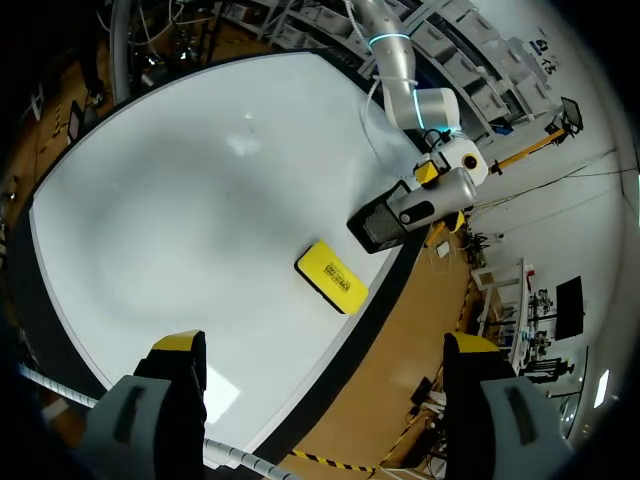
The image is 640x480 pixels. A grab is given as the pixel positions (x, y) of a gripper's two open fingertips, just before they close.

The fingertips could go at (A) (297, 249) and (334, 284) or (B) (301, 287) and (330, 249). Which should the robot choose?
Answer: B

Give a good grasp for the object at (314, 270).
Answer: [[310, 301], [345, 262]]

